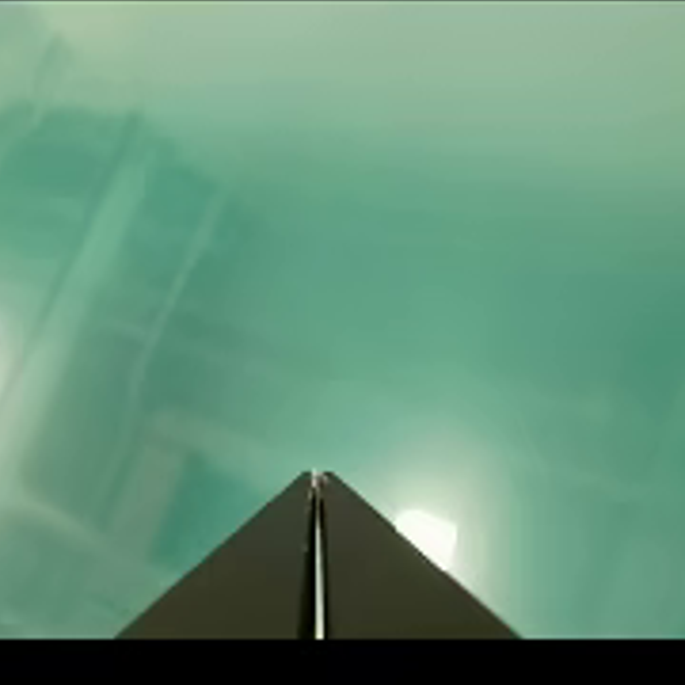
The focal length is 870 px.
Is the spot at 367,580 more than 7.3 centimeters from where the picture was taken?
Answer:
Yes
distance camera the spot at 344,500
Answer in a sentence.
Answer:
The camera is 15.3 centimeters from the spot at 344,500.
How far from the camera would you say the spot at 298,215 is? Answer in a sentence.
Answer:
Its depth is about 53.7 centimeters.
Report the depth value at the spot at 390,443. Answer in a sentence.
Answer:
Its depth is about 46.3 centimeters.
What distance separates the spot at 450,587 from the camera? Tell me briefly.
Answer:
Roughly 12.0 centimeters from the viewpoint.
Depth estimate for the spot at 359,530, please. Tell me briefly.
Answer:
13.9 centimeters from the camera.
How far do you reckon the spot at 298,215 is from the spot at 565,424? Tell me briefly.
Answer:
Somewhere around 20.7 centimeters.
